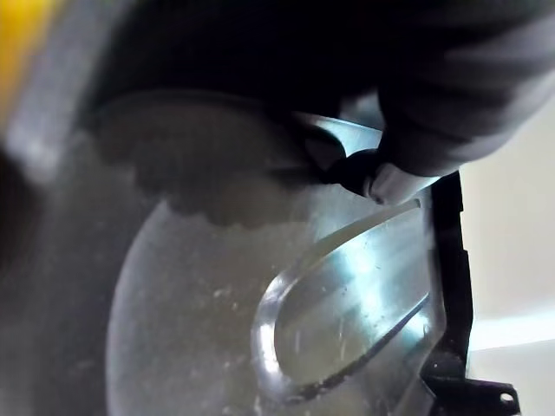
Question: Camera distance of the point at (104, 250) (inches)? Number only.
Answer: 2.4

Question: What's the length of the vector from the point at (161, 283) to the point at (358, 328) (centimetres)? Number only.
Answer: 10.8

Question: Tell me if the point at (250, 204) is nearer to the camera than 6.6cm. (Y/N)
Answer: N.

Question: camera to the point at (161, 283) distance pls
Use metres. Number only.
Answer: 0.070

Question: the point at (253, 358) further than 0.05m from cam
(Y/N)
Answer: Y.

